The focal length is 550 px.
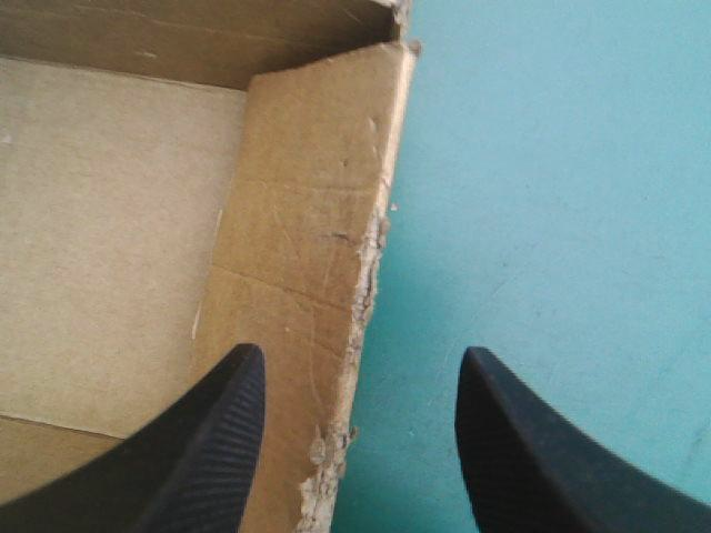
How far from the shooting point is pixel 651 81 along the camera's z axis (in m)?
0.262

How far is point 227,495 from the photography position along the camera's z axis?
0.094 m

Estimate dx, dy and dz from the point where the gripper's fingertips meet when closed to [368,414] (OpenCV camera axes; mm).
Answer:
(5, 51, 141)

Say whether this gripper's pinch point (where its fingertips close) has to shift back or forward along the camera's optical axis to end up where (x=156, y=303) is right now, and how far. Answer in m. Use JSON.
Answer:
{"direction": "forward", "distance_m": 0.126}

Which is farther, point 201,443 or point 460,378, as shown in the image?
point 460,378

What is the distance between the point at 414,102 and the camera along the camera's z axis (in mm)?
267

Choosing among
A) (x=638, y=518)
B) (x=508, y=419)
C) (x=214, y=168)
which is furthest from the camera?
(x=214, y=168)

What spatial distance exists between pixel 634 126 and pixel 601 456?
22.4 centimetres

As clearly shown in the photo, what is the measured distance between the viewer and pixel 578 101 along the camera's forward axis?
0.865 ft

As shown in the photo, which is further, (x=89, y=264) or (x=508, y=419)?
(x=89, y=264)

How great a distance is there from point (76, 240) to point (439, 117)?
178 mm

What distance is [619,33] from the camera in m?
0.263

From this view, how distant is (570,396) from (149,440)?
0.226m

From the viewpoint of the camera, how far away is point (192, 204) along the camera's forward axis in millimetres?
250

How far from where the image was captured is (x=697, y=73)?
0.260 m

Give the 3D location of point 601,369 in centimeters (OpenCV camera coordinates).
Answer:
(11.6, 6.0, 25.9)

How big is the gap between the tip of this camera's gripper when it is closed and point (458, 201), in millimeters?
159

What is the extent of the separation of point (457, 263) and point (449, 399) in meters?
0.065

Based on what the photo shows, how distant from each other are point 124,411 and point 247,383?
0.569ft

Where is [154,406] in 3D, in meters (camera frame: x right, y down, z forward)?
(-0.089, 0.074, 0.247)

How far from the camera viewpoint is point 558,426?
0.087 meters

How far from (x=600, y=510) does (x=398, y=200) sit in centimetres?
20.8

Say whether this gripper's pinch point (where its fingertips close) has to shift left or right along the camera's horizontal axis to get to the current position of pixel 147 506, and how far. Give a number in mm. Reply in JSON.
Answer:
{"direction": "left", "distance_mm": 25}

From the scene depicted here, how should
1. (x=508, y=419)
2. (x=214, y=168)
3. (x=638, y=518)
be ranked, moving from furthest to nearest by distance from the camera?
1. (x=214, y=168)
2. (x=508, y=419)
3. (x=638, y=518)

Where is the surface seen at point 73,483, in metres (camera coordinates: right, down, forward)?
(-0.035, 0.030, 0.068)

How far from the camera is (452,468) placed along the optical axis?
261 millimetres

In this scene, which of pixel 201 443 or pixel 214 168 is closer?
pixel 201 443
